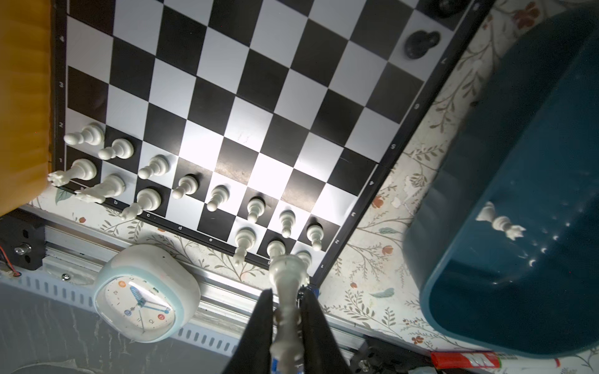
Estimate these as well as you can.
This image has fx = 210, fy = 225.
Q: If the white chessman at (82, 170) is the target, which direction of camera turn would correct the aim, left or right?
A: left
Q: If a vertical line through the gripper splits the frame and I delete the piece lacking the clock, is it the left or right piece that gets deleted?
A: right
